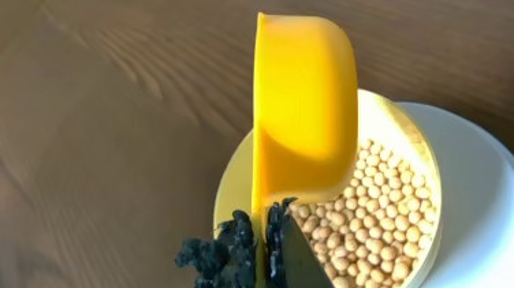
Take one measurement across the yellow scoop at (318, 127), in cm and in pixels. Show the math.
Real size ~ 2.5 cm
Edges: (253, 126), (355, 128)
Size in pixels = sqrt((355 - 253)**2 + (128 - 126)**2) = 102 px
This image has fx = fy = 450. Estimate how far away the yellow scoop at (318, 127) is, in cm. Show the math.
Distance from the camera = focal length * real size / size in pixels = 450 * 2.5 / 102 = 11.0 cm
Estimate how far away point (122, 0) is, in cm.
63.6
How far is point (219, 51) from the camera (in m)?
0.451
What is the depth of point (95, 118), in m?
0.518
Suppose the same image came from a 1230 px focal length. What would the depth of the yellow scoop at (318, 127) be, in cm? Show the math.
Distance from the camera = focal length * real size / size in pixels = 1230 * 2.5 / 102 = 30.1 cm
